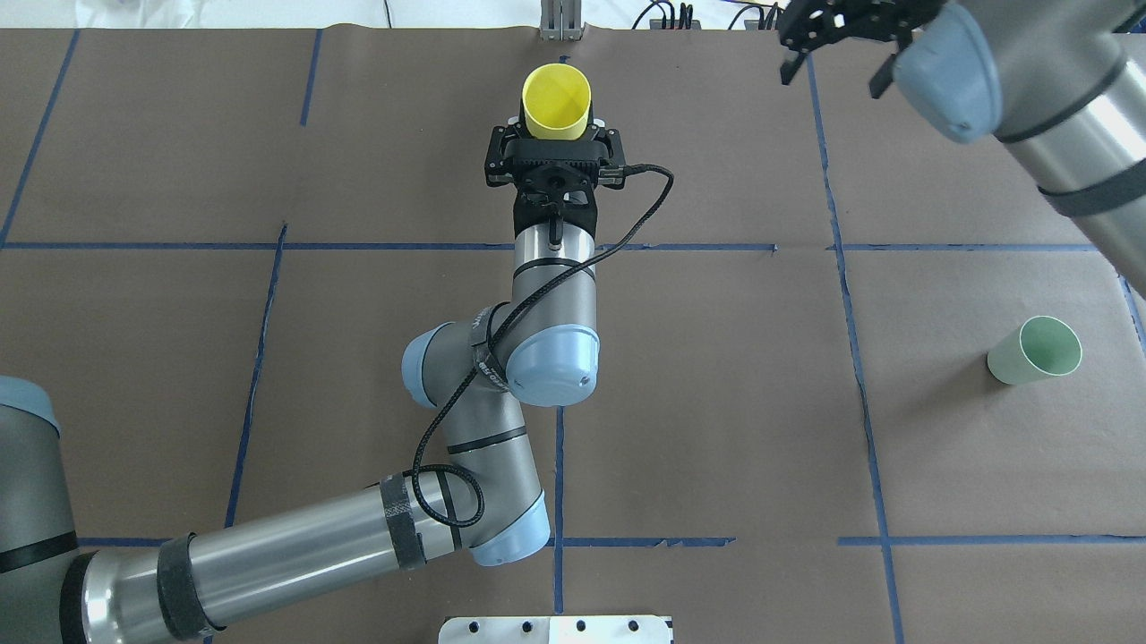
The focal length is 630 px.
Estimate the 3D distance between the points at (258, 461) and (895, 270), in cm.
89.5
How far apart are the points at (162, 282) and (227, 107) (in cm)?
30.1
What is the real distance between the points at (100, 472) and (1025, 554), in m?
1.139
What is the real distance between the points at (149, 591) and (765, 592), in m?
0.616
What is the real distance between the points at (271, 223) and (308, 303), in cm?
14.3
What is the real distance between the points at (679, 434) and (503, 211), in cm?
40.5
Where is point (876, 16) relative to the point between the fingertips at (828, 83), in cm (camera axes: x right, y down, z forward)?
0.1, -1.9, -9.1
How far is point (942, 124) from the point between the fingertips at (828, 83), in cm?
21.9
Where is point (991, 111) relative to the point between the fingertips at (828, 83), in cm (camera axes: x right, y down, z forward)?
0.7, 10.1, -22.3
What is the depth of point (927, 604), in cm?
73.5
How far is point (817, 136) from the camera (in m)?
0.973
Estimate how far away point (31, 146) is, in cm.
94.4
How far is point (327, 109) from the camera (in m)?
0.972
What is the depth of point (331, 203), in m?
0.921
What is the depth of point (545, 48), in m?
1.021
